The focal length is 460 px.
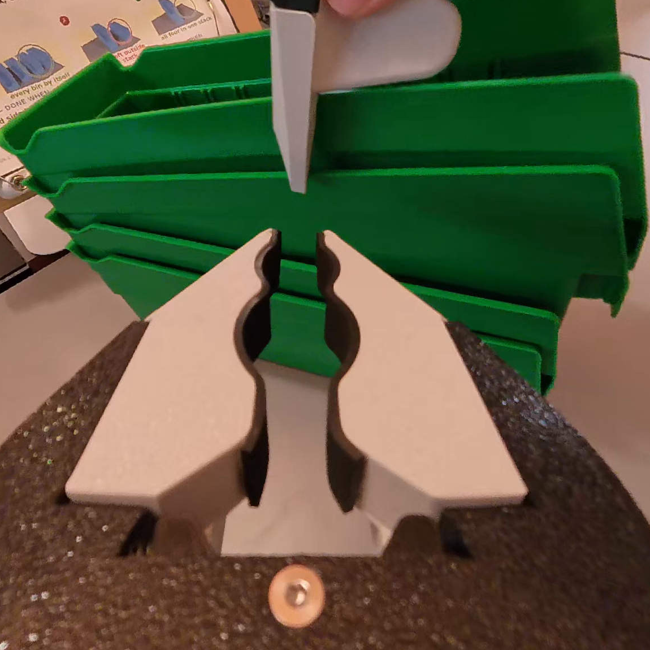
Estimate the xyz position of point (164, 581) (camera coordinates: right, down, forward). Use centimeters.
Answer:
(-1.8, 2.8, 5.3)

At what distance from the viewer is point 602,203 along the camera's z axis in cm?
14.0

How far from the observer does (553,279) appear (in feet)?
0.573

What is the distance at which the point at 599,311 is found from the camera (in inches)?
13.78

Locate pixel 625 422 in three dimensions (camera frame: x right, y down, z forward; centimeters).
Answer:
(18.6, 5.8, 30.2)

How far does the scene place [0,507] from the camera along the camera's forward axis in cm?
6.2

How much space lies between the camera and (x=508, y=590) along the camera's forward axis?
5.5 cm

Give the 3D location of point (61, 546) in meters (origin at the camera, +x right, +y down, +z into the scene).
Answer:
(-0.034, 0.028, 0.059)

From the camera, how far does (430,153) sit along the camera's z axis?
0.518 ft

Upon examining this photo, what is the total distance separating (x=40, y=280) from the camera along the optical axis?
40.4 centimetres

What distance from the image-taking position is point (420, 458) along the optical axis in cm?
7.2

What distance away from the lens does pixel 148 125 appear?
0.188 meters
